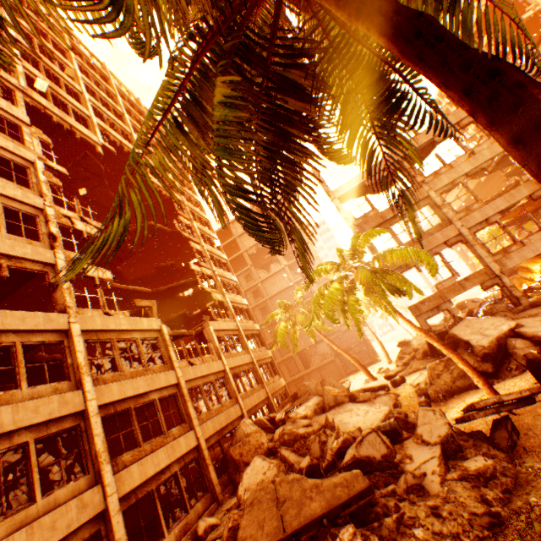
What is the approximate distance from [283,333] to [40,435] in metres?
18.7

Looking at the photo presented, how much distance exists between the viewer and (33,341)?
9.10m

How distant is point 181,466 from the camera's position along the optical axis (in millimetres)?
11555

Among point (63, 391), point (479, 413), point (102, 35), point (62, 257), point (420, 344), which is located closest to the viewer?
point (102, 35)

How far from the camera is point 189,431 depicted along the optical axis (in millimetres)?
12828

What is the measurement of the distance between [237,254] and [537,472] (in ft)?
139

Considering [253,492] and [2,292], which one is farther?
[2,292]

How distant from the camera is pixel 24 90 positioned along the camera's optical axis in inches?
610

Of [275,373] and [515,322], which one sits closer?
[515,322]

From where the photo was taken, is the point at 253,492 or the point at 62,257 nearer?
the point at 253,492

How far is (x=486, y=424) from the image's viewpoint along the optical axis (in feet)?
28.8

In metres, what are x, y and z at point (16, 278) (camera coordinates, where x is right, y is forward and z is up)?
(-10.68, 11.38, -0.34)

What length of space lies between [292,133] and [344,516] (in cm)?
953

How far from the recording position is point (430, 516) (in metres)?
6.44

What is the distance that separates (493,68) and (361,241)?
37.8 ft

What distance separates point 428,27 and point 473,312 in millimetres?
22456

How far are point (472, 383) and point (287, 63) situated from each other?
583 inches

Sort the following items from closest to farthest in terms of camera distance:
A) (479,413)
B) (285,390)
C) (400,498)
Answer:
1. (400,498)
2. (479,413)
3. (285,390)

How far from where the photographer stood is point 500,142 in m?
1.33

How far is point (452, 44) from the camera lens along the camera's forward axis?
52.9 inches

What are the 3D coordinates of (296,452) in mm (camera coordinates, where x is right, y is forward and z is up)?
(1079, 11320, -7624)

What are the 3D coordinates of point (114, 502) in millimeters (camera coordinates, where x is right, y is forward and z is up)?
(-4896, 8492, -7285)

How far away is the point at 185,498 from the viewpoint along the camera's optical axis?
10.9 meters
